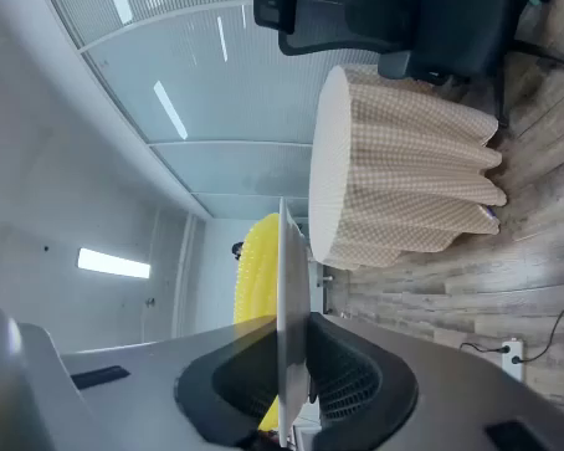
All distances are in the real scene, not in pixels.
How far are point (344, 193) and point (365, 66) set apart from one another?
0.548 m

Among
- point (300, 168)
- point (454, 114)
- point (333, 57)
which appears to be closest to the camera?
point (454, 114)

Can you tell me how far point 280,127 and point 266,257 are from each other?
5.100 feet

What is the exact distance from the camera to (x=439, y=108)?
43.9 centimetres

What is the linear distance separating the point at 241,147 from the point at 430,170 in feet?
5.255

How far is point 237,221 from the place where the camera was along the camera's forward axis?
3.747 metres

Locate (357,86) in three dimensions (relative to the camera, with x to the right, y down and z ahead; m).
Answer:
(0.232, -0.450, 0.489)

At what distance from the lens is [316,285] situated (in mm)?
3009

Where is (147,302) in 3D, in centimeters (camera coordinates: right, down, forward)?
(-204.1, 114.6, 242.4)

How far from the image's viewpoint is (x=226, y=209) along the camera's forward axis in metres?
3.249

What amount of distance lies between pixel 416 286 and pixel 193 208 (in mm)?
3397

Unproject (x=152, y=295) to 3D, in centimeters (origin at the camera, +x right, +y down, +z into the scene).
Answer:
(-218.9, 115.4, 275.3)

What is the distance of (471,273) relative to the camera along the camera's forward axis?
63.5 cm

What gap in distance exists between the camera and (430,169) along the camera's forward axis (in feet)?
1.549

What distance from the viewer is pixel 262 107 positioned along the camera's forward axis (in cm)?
125.5

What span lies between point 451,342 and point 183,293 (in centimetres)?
363.8

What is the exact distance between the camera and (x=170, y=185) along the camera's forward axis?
247.9 centimetres

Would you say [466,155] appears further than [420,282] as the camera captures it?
No

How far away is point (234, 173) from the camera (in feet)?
7.031

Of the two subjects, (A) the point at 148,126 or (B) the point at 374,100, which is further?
(A) the point at 148,126

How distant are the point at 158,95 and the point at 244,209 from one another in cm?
219.2

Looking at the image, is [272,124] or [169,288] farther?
[169,288]

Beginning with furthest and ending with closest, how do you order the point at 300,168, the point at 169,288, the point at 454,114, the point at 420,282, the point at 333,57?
the point at 169,288 → the point at 300,168 → the point at 420,282 → the point at 333,57 → the point at 454,114
